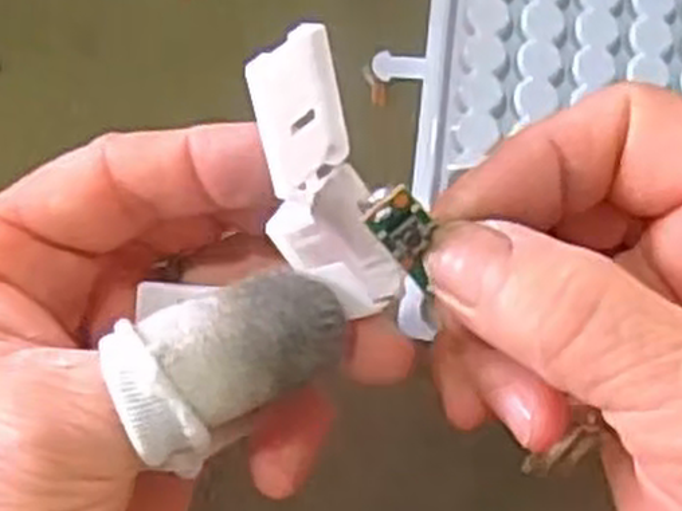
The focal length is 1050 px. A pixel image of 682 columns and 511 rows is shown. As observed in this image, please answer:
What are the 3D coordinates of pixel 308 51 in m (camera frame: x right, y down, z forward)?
(-0.006, -0.036, 0.186)

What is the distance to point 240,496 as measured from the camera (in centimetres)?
29.1

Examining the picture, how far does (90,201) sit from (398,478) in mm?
130

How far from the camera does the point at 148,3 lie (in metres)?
0.302

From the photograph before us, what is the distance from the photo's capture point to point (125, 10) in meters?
0.302

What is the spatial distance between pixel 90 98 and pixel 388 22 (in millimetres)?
89

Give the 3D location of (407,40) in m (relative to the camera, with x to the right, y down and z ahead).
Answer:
(0.020, -0.063, 0.308)

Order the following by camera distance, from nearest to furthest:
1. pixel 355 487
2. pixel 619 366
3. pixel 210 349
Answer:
pixel 619 366 < pixel 210 349 < pixel 355 487

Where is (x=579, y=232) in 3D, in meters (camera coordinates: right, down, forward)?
(0.048, -0.005, 0.210)

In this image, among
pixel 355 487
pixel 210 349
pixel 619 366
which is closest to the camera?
pixel 619 366

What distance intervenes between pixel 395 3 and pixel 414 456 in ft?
0.433

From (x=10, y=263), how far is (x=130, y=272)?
3.0cm

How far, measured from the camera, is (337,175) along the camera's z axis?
20.1cm

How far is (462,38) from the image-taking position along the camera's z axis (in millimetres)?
294

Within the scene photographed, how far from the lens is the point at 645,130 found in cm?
18.8

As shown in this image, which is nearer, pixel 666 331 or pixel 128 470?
pixel 666 331

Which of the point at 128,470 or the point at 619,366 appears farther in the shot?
the point at 128,470

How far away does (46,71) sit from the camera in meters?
0.300

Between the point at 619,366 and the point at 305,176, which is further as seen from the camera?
the point at 305,176

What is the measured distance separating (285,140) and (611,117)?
59mm

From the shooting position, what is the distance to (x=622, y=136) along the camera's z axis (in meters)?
0.189

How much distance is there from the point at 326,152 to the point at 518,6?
0.123 m

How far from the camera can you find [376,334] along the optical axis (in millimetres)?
202
